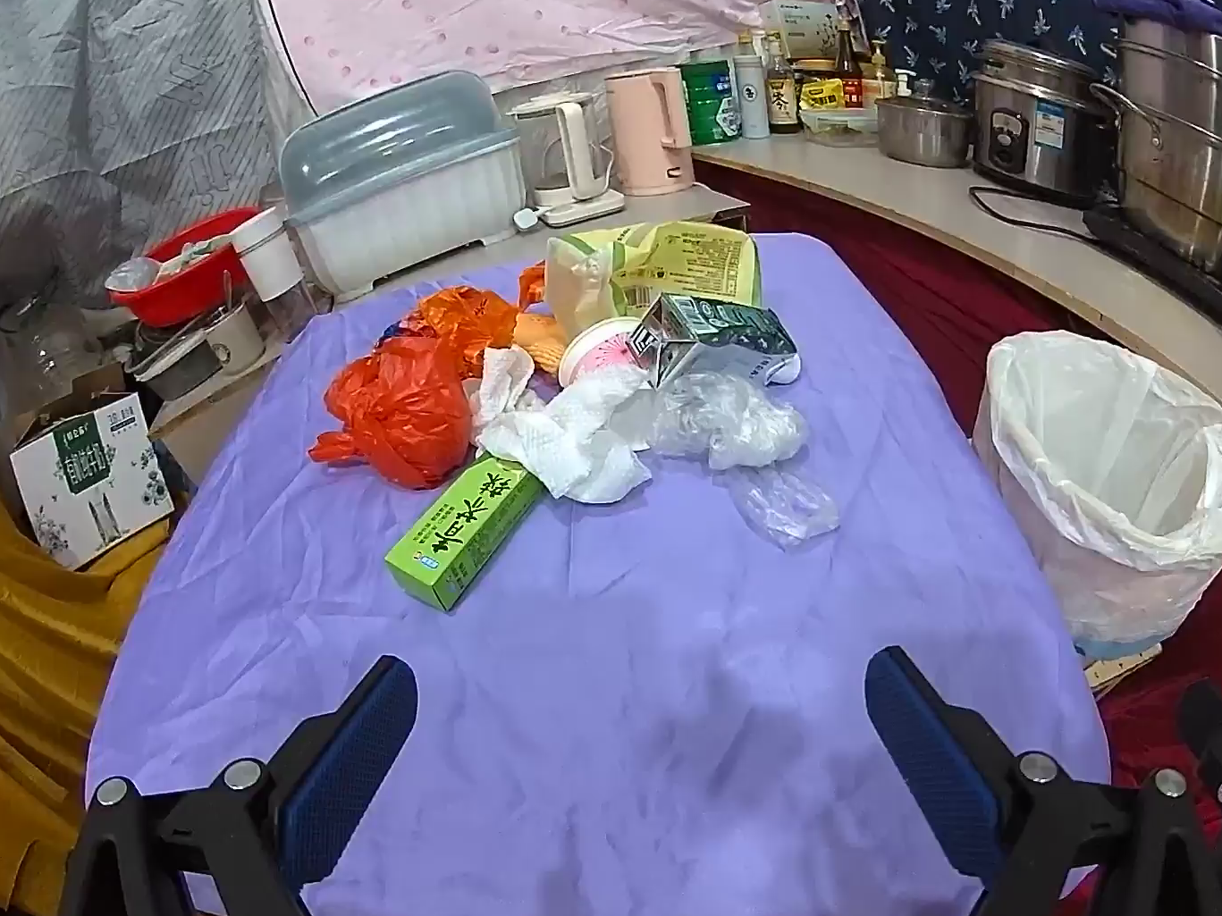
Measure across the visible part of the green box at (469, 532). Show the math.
Physical size ≈ 4.7 cm
Edge pixels: (432, 503), (494, 553)
Apparent size = √((494 − 432)² + (553 − 503)²) = 80 px
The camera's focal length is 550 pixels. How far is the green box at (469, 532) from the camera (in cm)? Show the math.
Depth = focal length × physical size ÷ apparent size = 550 × 4.7 ÷ 80 = 32.3 cm
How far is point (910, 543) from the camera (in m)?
0.286
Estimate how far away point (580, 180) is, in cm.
79.2
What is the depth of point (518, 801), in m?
0.216
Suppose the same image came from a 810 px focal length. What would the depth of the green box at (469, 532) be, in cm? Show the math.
Depth = focal length × physical size ÷ apparent size = 810 × 4.7 ÷ 80 = 47.6 cm
